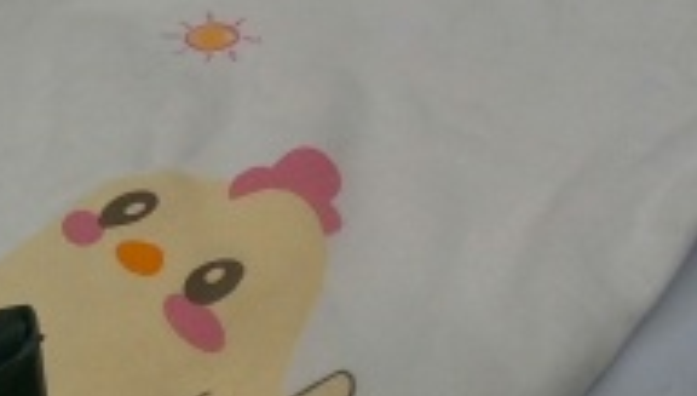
> What is the Euclidean distance between the tiny sun at (212, 38) and the surface at (176, 161)? A rough figure will do. Don't use digits.
six centimetres
> At what distance from the camera does the tiny sun at (212, 38) appear? A rough figure will do. Don't use digits.
twenty-three centimetres
> Report the depth value at the surface at (150, 121). A rough figure will do. Don't use digits.
twenty centimetres
> How much larger is the depth of the surface at (176, 161) than that of the surface at (568, 332)? A rough figure will do. Don't use digits.
five centimetres
> Report the depth value at the surface at (197, 361). A rough figure will do. Don't use digits.
fourteen centimetres
> Tell me the distance from the viewpoint to the surface at (462, 379). A rough figure will do. Don't use digits.
fourteen centimetres
> Depth estimate for the surface at (41, 230), please. A rough figure will do. Don't use digits.
eighteen centimetres
> How far does the camera sit from the surface at (245, 81)? A rough figure will do. Don't use digits.
twenty-one centimetres
